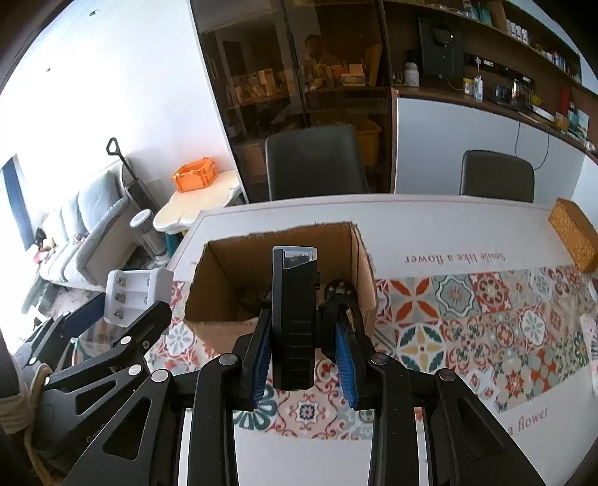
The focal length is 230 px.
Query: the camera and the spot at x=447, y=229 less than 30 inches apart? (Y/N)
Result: Y
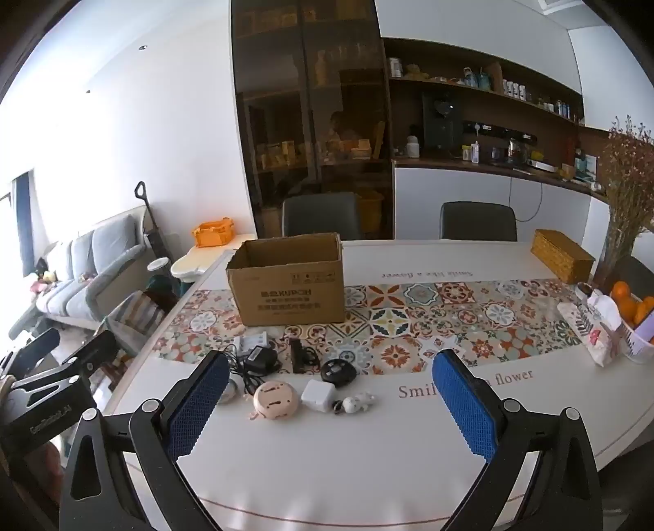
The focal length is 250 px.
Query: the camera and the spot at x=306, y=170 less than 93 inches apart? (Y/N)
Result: Y
